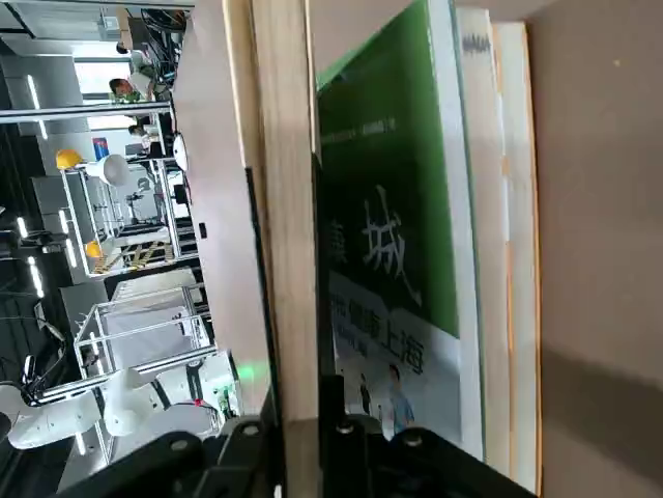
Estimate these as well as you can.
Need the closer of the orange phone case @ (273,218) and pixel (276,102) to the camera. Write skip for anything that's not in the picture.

skip

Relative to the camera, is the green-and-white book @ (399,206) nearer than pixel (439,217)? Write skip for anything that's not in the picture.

No.

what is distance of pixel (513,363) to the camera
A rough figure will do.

16cm.

